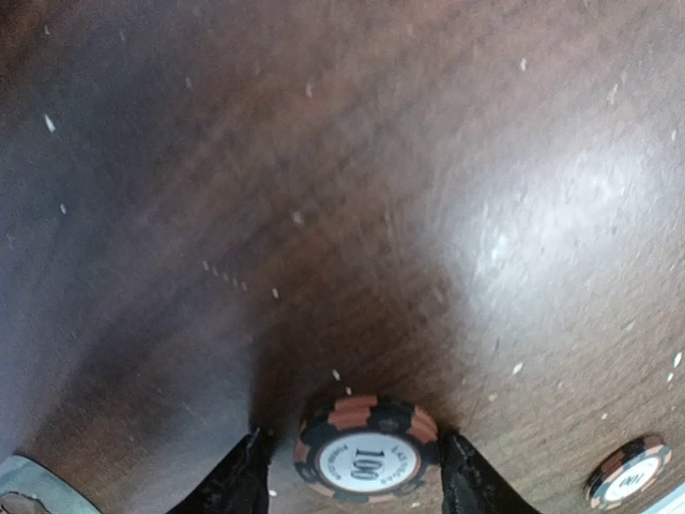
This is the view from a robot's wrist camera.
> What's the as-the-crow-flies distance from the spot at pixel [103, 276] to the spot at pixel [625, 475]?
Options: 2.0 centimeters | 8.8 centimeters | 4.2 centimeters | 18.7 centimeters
18.7 centimeters
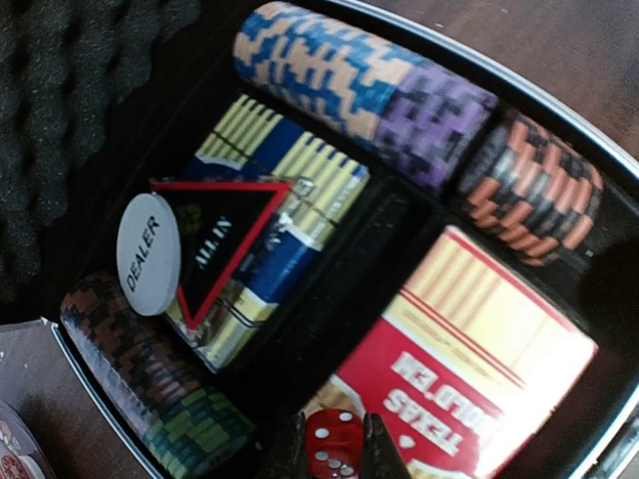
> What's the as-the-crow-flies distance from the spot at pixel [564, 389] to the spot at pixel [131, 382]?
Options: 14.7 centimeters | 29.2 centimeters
14.7 centimeters
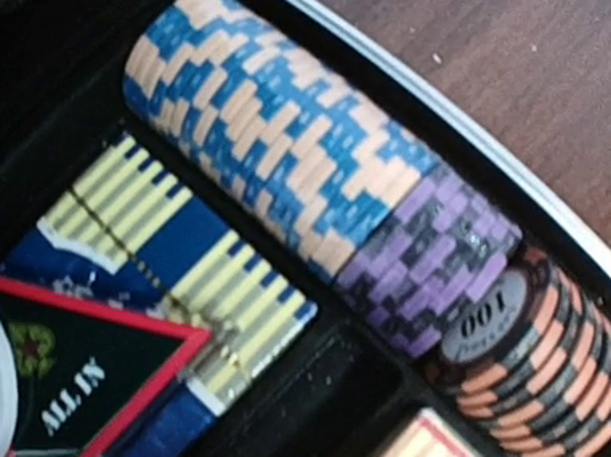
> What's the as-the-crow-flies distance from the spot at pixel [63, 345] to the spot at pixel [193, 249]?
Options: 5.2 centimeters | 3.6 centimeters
3.6 centimeters
